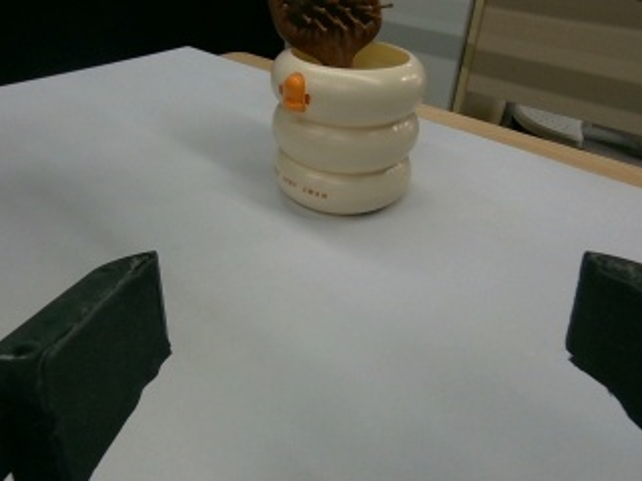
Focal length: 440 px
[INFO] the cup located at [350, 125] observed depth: 0.265m.
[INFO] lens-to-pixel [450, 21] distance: 1.360m.
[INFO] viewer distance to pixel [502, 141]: 0.460m.
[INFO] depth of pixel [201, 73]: 0.550m.
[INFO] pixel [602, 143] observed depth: 1.845m.
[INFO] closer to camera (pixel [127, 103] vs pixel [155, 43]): Pixel [127, 103].
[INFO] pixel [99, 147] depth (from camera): 0.381m.
